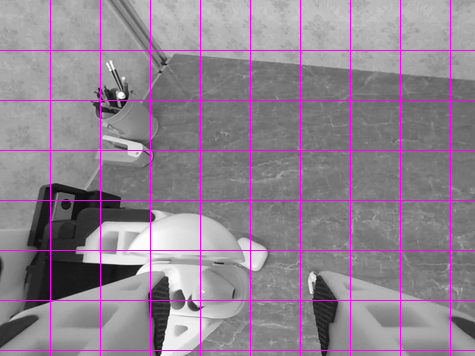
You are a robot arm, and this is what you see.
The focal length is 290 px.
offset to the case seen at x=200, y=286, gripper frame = left: 0.02m, then down: 0.02m, then forward: 0.02m
